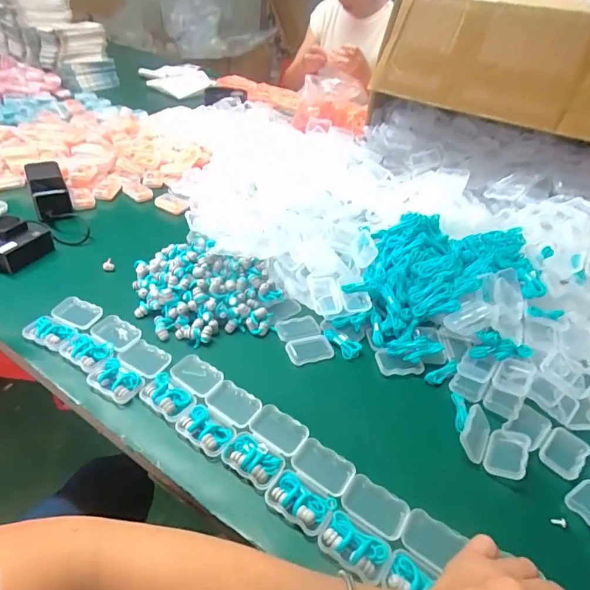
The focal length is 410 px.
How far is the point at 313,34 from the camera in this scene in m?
1.30

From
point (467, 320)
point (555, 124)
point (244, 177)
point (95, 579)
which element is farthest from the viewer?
point (244, 177)

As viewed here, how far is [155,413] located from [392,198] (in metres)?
0.54

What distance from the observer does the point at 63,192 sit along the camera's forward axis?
2.253 feet

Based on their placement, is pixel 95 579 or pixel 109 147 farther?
pixel 109 147

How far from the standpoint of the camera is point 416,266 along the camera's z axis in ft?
1.82

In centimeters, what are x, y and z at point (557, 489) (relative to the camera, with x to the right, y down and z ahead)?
(25.6, 19.0, 40.6)

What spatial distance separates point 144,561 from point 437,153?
2.531 ft

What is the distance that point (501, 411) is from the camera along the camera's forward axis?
1.513 ft

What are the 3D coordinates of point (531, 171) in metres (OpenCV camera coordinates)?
(0.390, -0.204, 0.688)

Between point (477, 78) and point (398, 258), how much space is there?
36.9 centimetres

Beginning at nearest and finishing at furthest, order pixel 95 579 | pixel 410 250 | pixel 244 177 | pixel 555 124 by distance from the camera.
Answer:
pixel 95 579 < pixel 410 250 < pixel 555 124 < pixel 244 177

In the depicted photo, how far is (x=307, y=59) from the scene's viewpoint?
1.21 m

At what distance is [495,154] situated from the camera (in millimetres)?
748

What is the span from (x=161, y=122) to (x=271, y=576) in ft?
3.09

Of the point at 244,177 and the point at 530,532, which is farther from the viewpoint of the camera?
the point at 244,177

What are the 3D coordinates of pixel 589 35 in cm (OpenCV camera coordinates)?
(44.0, -38.8, 62.4)

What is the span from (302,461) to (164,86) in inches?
56.56

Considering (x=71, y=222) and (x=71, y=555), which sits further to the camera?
(x=71, y=222)

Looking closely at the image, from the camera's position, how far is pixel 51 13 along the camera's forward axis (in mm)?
1288

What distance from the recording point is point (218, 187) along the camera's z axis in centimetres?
77.9

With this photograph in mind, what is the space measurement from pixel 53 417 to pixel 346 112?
1235 millimetres

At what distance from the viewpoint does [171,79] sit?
139.8 cm
